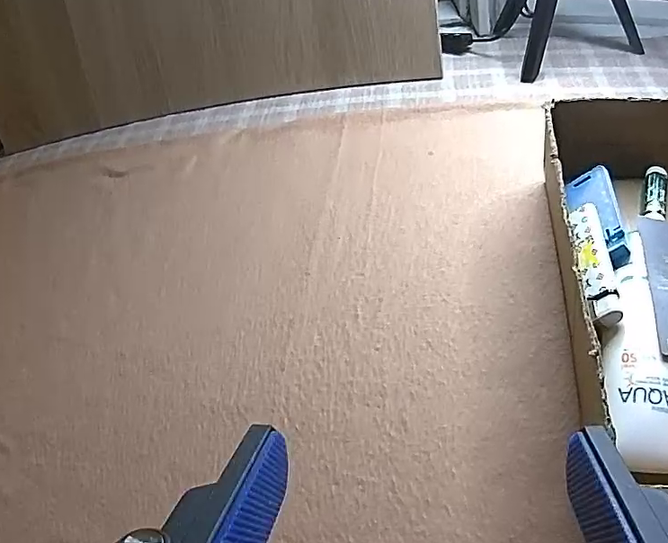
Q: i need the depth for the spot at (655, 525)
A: I'd say 71 millimetres.
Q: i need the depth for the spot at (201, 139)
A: I'd say 503 millimetres.
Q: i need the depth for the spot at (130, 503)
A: I'd say 274 millimetres.
